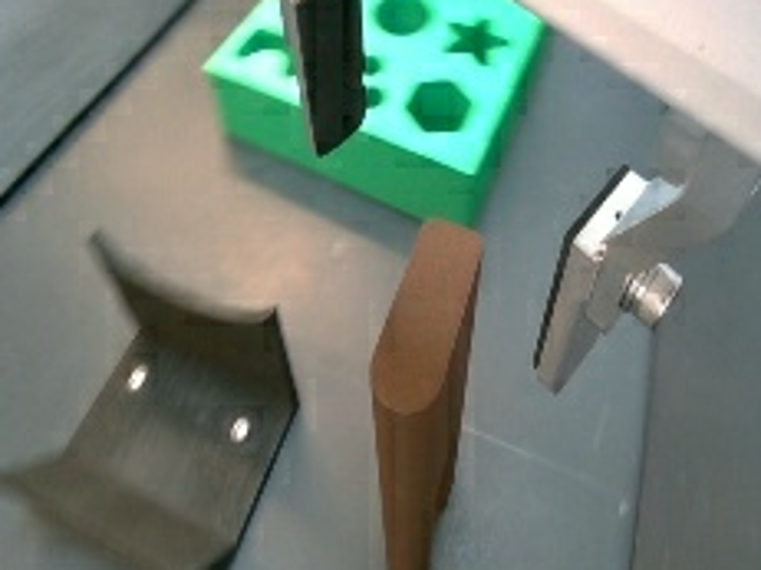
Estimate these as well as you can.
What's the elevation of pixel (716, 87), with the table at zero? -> 246 mm
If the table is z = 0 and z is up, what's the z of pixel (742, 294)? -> 48 mm
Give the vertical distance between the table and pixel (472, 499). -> 0 mm
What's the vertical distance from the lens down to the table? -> 286 mm
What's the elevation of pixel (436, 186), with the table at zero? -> 32 mm
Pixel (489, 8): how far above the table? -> 50 mm
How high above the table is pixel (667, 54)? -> 246 mm
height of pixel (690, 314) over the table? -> 24 mm
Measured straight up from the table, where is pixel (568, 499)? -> 0 mm
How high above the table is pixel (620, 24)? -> 247 mm
